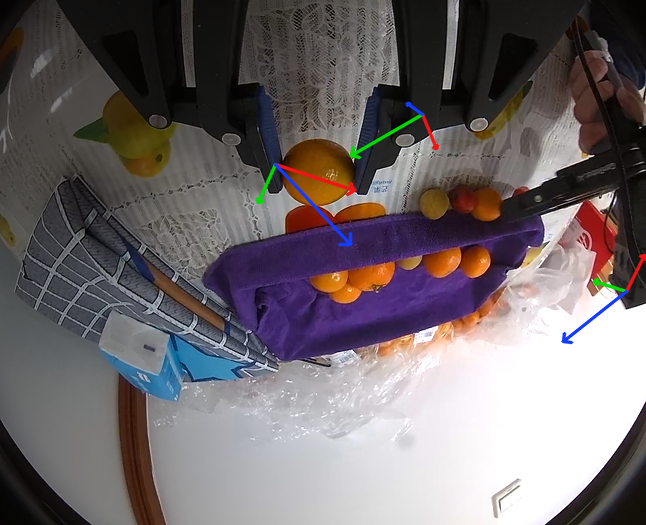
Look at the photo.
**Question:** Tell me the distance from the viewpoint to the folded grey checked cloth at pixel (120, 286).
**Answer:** 139 millimeters

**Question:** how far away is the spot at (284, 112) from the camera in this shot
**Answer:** 125 millimeters

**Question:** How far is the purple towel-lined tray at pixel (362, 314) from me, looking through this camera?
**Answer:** 329 millimeters

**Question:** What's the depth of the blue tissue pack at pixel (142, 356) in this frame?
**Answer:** 202 millimeters

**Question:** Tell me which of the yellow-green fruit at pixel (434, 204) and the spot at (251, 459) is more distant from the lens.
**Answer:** the spot at (251, 459)

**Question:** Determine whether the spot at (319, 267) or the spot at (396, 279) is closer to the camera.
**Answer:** the spot at (319, 267)

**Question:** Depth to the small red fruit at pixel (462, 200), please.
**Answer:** 183 millimeters

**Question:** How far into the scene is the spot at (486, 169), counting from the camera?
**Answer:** 179 millimeters

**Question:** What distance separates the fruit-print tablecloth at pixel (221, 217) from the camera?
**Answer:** 173 millimeters

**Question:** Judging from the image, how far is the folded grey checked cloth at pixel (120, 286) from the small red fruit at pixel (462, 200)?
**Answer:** 280 millimeters

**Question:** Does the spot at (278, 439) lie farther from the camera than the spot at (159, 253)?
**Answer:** yes

